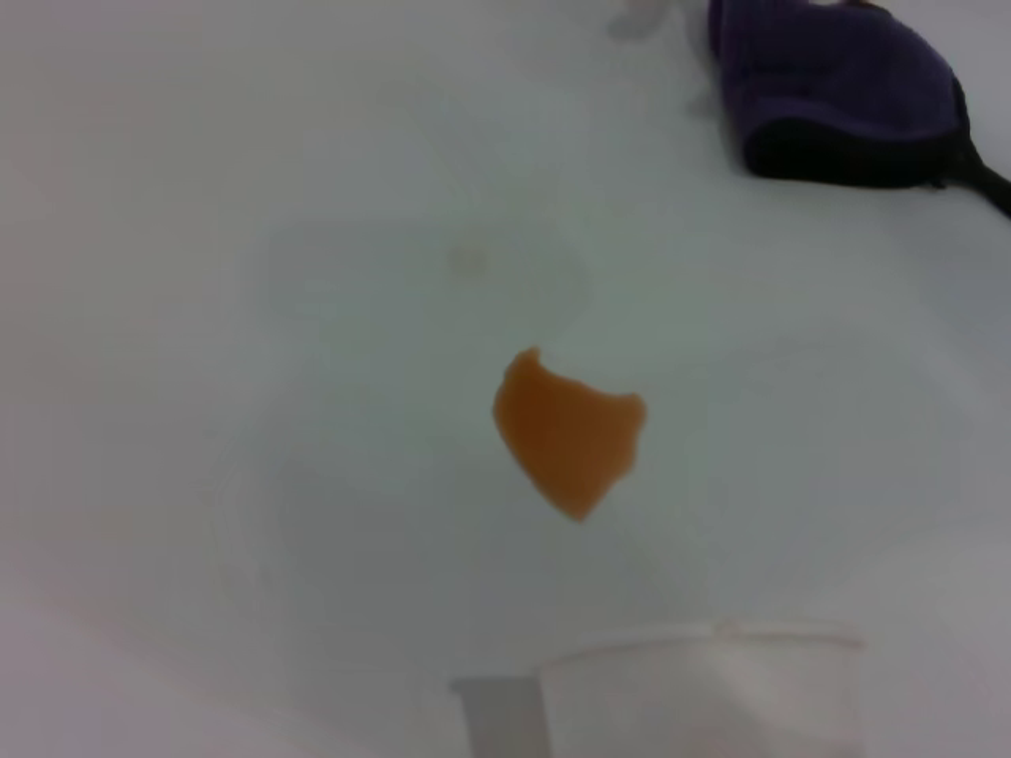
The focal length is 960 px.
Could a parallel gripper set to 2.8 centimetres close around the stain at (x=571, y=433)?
No
